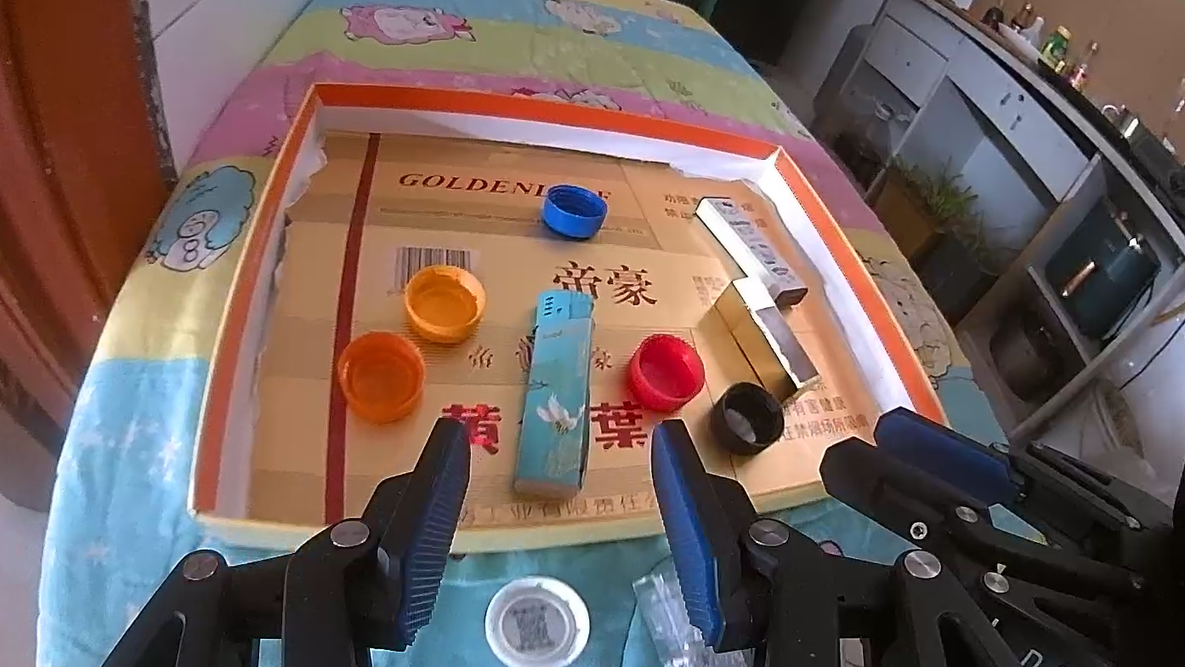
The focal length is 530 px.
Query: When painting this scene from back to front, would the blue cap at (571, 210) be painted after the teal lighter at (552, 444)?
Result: No.
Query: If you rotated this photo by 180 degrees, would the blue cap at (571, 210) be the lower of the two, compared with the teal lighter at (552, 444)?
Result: Yes.
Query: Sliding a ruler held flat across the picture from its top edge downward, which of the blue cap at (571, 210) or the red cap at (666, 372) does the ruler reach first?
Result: The blue cap.
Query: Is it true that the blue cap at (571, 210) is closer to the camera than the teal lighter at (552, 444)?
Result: No.
